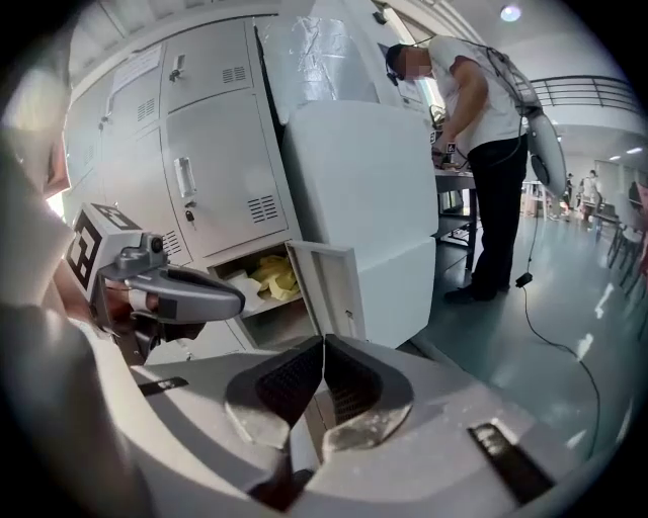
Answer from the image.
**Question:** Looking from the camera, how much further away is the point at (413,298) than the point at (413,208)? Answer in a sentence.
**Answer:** It's 10.3 cm deeper.

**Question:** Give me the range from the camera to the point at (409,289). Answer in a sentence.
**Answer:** It's 56.4 cm away.

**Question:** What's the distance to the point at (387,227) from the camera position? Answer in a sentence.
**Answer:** I'd estimate 47.0 cm.

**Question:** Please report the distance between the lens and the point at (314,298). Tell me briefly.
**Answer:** 45.6 cm, roughly.

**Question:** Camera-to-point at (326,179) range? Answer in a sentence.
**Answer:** I'd say 36.6 cm.

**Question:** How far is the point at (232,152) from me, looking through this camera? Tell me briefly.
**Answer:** Around 30.8 cm.

